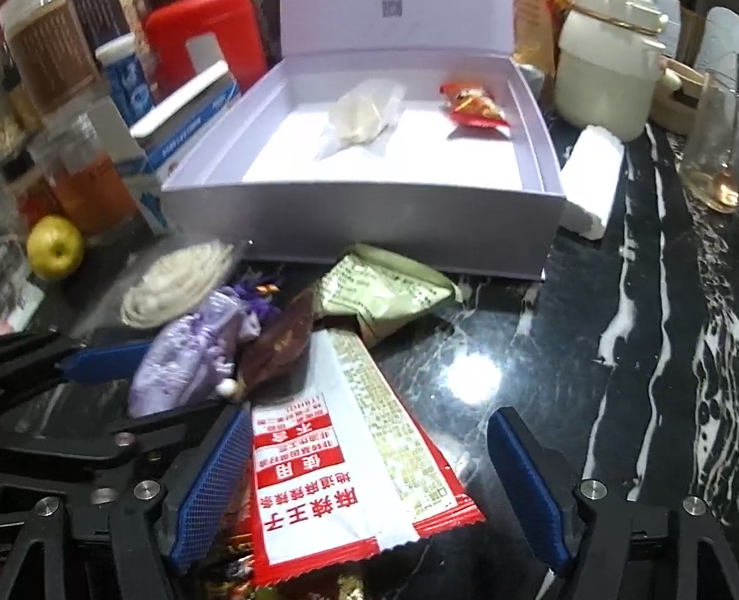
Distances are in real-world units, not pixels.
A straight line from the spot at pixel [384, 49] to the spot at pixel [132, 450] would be 14 in long.
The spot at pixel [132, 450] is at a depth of 4 in.
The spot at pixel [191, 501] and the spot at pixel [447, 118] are 13 in apart.
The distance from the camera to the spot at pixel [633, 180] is 10 in.
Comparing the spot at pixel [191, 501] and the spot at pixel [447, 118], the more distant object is the spot at pixel [447, 118].
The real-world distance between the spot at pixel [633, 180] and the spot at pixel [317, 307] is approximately 11 in.
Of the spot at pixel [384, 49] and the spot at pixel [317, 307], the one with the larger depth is the spot at pixel [384, 49].
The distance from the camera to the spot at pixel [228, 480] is 4 in.
